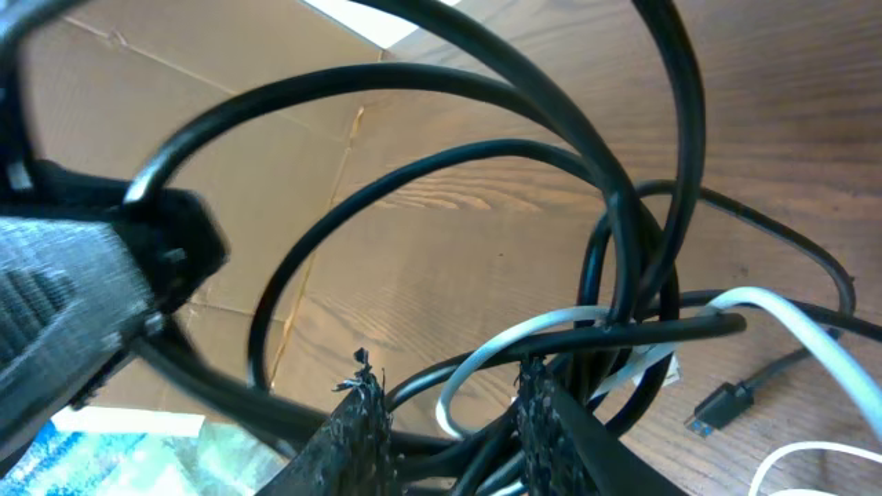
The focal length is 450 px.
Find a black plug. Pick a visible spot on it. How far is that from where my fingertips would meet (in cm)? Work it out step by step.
Where the fingertips would meet: at (436, 410), depth ≈ 9.5 cm
Black plug: at (726, 404), depth ≈ 24.6 cm
Ahead = object depth - fingertip depth = 24.6 - 9.5 = 15.1 cm
Right of the fingertips ≈ 16.1 cm
Down from the fingertips ≈ 5.3 cm
Distance = sqrt(ahead^2 + right^2 + down^2) = sqrt(15.1^2 + 16.1^2 + 5.3^2) = 22.7 cm
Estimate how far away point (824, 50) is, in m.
0.261
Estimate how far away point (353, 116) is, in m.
0.919
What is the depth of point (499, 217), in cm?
46.3
